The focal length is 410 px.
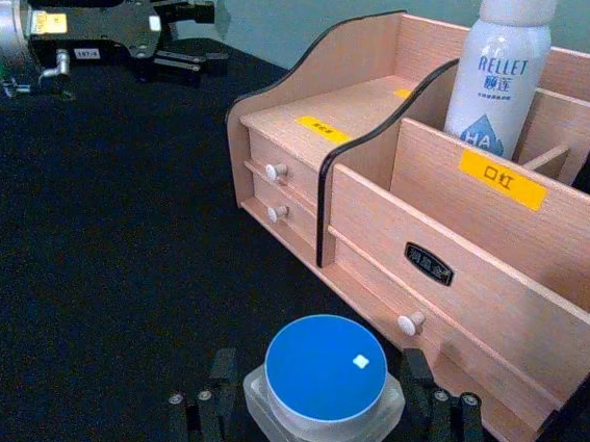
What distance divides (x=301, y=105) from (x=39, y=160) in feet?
0.96

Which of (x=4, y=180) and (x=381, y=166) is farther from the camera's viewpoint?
(x=4, y=180)

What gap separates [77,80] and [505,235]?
64.2 centimetres

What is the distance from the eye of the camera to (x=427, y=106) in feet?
0.90

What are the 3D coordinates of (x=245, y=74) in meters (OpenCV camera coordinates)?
(-0.079, -0.233, 0.658)

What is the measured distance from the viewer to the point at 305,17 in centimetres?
60.4

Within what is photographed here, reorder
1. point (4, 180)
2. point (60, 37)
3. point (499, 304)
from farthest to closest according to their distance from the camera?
1. point (4, 180)
2. point (60, 37)
3. point (499, 304)

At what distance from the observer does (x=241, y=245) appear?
0.33 metres

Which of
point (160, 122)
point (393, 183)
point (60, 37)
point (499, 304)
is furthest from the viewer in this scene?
point (160, 122)

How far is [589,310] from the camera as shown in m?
0.20

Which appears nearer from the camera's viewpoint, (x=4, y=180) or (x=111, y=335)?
(x=111, y=335)

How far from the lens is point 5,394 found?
227 mm

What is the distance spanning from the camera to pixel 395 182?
288 millimetres

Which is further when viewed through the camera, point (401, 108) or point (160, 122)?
point (160, 122)

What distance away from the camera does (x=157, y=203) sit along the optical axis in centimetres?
37.2

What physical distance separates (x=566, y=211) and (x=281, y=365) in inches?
6.13

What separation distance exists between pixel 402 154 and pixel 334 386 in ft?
0.54

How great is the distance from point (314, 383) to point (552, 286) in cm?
14.3

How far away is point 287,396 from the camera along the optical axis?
0.17 meters

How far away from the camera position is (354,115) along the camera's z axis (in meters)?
0.32

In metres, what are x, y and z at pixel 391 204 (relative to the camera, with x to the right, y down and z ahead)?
(0.051, -0.009, 0.217)

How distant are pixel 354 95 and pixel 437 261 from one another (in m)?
0.20

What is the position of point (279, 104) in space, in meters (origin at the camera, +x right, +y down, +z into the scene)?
(-0.013, -0.095, 0.336)
